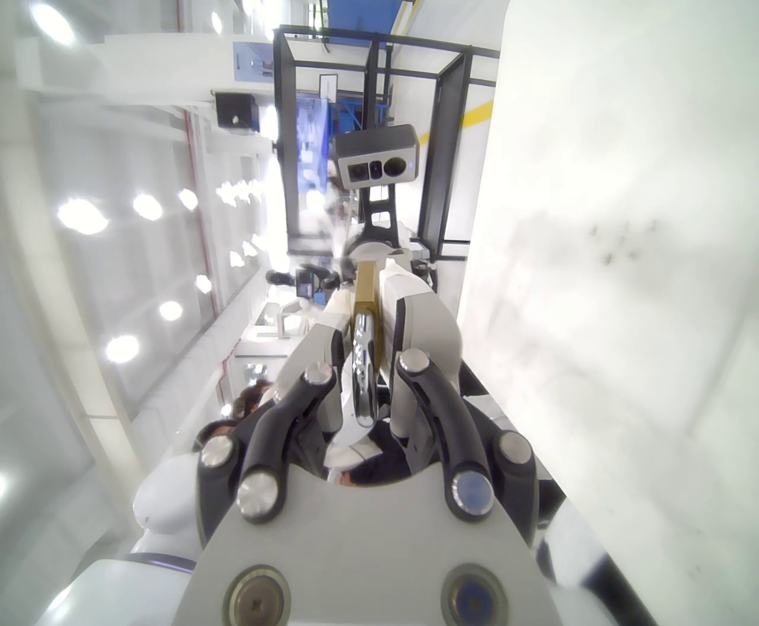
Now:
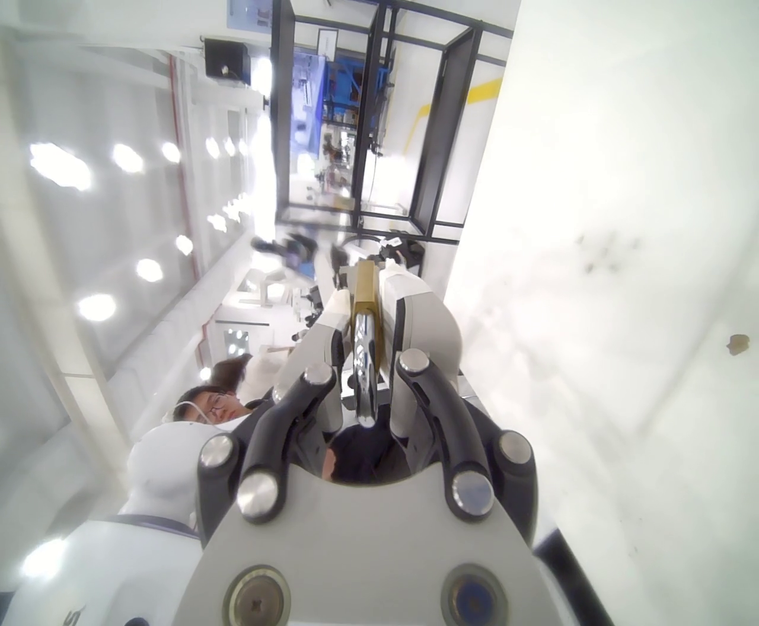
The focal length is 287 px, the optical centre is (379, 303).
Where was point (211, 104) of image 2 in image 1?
[225, 152]
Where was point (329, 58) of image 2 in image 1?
[331, 100]
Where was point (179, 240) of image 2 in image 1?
[198, 280]
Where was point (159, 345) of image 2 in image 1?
[180, 383]
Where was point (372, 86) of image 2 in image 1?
[371, 120]
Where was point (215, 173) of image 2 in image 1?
[231, 216]
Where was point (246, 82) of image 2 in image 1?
[256, 129]
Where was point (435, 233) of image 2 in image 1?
[444, 252]
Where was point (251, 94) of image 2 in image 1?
[261, 140]
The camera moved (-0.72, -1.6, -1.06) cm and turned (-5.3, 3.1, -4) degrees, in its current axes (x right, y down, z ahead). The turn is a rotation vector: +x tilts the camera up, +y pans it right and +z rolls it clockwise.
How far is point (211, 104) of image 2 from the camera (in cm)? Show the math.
Match in image 1: (225, 152)
Lens distortion: too large to triangulate
Estimated depth ~ 418.4 cm
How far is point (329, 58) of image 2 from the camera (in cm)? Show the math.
Match in image 1: (331, 100)
Lens distortion: too large to triangulate
Estimated depth ~ 358.3 cm
